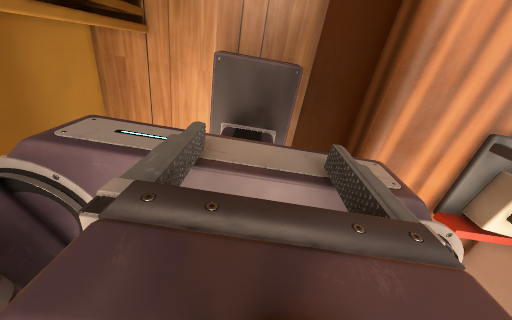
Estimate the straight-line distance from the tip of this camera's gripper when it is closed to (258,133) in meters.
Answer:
0.812

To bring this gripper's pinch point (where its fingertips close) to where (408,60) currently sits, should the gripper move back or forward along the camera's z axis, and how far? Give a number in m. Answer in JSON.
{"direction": "forward", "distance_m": 0.127}

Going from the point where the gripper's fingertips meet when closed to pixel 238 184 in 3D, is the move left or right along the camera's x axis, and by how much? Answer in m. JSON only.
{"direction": "left", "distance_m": 0.026}

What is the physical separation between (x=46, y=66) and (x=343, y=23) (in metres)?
1.208

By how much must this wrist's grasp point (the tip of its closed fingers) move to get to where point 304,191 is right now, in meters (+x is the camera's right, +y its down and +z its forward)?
(0.034, 0.041, 0.001)

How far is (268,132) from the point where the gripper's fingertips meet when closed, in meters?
0.843

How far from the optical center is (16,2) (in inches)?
19.17

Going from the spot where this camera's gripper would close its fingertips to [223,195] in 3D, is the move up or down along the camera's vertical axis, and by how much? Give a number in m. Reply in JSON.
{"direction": "down", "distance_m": 0.025}

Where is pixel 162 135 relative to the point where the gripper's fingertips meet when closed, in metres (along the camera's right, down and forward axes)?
(-0.108, -0.013, 0.031)

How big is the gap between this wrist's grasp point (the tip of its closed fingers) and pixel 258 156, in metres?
0.027

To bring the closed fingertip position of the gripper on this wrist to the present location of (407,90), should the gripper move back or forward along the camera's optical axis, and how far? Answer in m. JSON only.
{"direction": "forward", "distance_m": 0.140}

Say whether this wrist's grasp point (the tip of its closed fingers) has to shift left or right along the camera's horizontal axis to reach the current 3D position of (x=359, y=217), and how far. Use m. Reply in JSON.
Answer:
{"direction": "right", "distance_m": 0.028}

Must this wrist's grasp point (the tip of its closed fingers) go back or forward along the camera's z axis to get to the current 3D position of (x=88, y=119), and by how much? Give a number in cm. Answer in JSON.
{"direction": "forward", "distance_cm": 3.6}

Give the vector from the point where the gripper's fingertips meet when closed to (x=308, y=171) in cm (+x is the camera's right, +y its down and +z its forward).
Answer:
(4.0, 2.4, 1.3)

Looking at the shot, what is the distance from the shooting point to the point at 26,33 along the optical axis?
2.557ft

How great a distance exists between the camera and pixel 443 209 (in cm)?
41.1

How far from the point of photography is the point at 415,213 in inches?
7.64

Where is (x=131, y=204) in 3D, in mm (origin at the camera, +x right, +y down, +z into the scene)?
(-38, 14, 63)

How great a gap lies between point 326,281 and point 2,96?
3.857 feet
